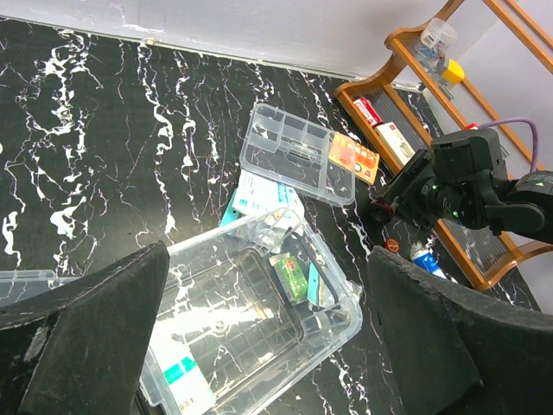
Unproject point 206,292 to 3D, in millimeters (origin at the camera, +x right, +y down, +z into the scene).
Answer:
(-81, 106, 433)

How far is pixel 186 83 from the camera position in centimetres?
59.1

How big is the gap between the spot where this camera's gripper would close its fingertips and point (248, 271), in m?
0.33

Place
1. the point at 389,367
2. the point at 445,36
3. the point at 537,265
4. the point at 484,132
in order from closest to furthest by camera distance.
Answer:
1. the point at 484,132
2. the point at 389,367
3. the point at 445,36
4. the point at 537,265

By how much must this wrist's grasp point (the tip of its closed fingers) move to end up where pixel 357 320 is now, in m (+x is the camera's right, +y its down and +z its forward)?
(0.095, 0.099, 0.211)

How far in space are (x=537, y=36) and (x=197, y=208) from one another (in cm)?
63.5

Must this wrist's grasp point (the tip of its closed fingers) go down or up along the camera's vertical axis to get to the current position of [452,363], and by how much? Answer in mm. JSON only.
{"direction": "down", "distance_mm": 17}

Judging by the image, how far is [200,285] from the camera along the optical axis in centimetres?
43.3

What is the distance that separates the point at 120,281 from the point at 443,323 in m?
0.09

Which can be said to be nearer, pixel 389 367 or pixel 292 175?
pixel 389 367

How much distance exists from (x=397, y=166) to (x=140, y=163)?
478mm

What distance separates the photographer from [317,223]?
0.56 m

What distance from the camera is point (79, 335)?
0.269 ft

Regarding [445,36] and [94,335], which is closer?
[94,335]

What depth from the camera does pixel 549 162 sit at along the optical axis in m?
0.70

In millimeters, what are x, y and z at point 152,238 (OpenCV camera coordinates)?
(-152, 37, 438)

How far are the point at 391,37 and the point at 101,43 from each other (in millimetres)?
520

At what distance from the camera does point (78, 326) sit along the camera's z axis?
0.08 m

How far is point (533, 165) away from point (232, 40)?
0.57 m

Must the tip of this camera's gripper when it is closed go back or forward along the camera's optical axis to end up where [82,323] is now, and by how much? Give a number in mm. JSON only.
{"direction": "back", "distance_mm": 66}

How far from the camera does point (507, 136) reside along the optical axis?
2.126ft

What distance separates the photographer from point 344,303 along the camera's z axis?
1.213 feet

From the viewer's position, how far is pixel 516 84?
0.77 metres

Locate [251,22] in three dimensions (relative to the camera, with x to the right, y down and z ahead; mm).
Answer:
(-36, -363, 652)

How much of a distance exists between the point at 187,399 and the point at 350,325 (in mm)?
181

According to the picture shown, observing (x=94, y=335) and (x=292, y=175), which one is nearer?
(x=94, y=335)

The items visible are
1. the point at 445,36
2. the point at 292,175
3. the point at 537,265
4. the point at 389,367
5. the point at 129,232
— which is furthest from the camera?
the point at 537,265
